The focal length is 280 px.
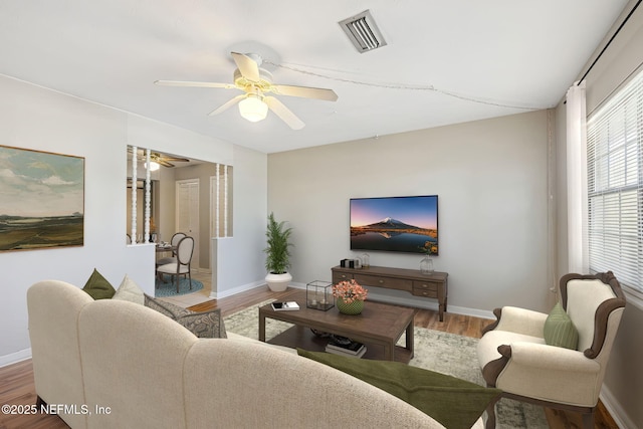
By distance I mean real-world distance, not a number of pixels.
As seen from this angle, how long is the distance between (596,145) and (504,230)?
1465 millimetres

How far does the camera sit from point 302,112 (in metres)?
3.43

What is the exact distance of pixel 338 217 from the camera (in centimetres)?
488

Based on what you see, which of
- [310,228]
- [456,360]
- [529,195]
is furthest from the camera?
[310,228]

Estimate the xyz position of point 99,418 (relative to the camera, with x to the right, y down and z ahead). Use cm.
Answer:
(-103, 95, 133)

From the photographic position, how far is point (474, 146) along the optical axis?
3.79m

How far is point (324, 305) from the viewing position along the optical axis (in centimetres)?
270

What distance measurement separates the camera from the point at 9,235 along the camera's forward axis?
101 inches

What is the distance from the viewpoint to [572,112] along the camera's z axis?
2.46m

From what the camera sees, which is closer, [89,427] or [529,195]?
[89,427]

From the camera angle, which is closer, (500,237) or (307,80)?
(307,80)

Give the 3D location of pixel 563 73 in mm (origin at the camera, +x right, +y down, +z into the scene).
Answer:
(2135, -1243, 2514)

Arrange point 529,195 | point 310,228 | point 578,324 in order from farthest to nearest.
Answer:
point 310,228 > point 529,195 > point 578,324

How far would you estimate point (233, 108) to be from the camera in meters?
3.33

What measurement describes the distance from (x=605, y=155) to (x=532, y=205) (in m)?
1.33

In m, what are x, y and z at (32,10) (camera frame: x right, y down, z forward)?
(-1.78, -1.26, 1.75)

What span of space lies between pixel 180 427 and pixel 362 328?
1486mm

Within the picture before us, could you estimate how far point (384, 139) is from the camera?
4441 mm

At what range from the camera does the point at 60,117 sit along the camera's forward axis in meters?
2.91

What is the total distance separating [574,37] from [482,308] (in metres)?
3.04

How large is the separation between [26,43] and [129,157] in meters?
4.32

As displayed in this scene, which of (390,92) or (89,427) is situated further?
(390,92)

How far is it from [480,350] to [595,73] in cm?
230
